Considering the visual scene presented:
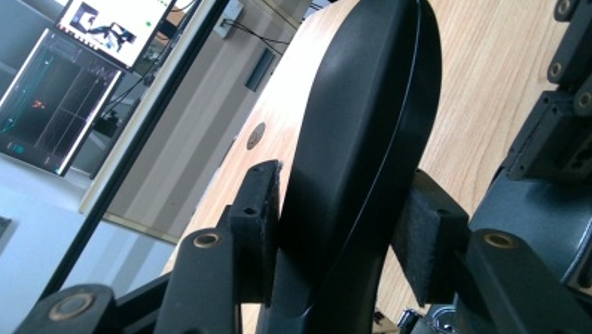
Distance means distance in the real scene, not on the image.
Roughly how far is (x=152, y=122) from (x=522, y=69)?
1069mm

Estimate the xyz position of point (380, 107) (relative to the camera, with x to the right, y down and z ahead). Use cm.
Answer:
(1.9, -1.3, 7.2)

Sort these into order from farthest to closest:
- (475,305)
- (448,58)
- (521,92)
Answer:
(448,58) > (521,92) > (475,305)

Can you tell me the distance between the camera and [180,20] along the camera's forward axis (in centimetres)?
175.4

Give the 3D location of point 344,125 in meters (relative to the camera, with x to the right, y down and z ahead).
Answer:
(0.012, -0.010, 0.078)

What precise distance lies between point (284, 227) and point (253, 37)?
153.2 centimetres

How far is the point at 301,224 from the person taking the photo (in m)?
0.086

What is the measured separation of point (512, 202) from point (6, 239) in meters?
1.568

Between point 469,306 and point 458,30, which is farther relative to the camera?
point 458,30

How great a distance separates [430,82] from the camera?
2.86 inches

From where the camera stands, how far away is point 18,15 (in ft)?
5.115

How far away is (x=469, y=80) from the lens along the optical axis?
0.225m

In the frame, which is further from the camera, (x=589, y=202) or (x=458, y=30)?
(x=458, y=30)

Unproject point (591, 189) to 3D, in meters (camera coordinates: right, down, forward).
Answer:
(0.121, 0.009, 0.130)

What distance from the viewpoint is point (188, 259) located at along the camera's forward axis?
6.4cm

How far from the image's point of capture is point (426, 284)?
0.075 metres

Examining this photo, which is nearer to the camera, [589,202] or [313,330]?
[313,330]

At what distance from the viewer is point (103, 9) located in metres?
1.498

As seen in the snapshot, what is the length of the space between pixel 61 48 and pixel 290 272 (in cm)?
185.0

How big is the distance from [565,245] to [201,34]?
1163mm

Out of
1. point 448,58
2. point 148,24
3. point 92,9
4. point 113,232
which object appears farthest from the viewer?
point 148,24

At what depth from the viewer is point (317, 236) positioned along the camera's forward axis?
8.0cm

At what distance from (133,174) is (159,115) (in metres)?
0.427
